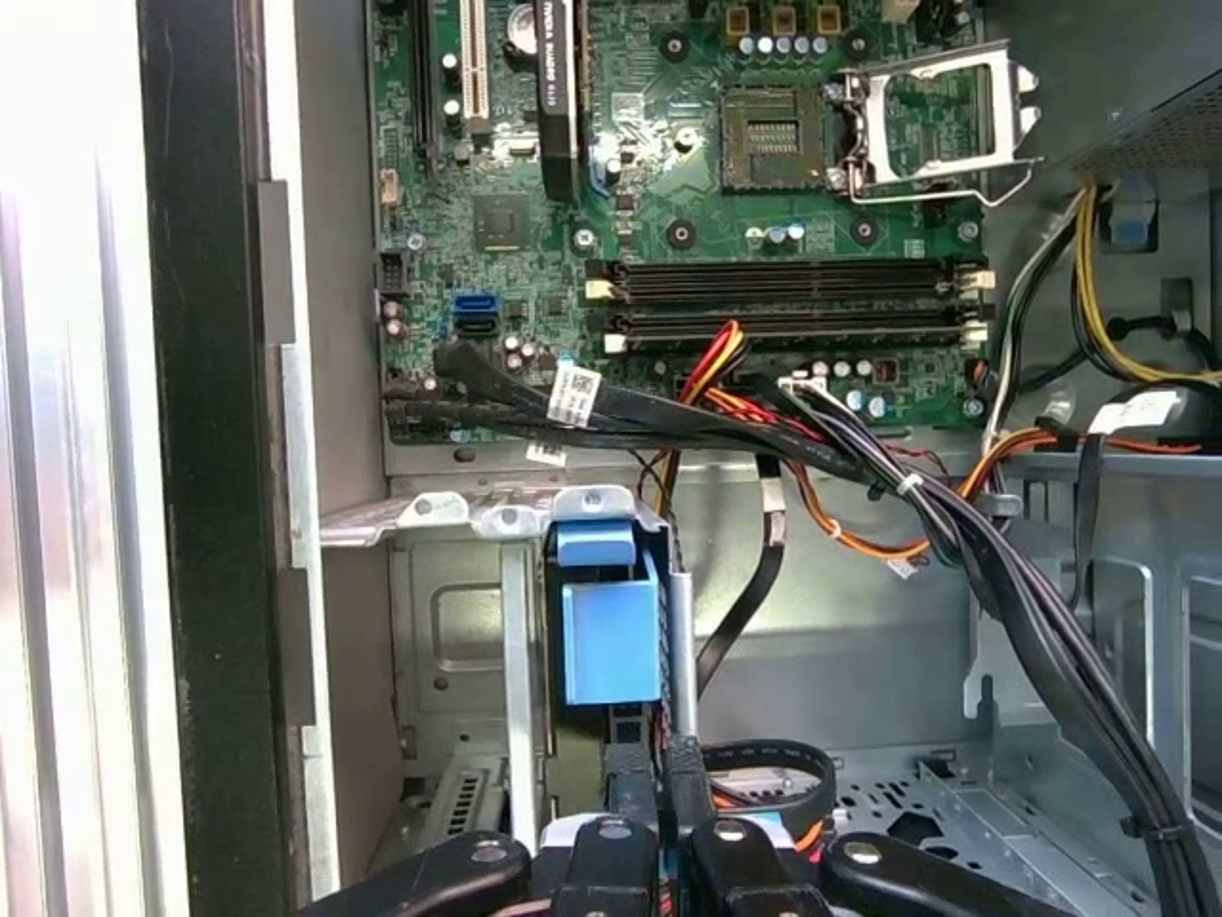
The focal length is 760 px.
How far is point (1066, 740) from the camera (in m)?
0.274
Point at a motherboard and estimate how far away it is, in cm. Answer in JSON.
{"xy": [613, 180], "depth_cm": 29.7}
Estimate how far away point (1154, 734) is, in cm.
22.7
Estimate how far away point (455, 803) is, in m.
0.280
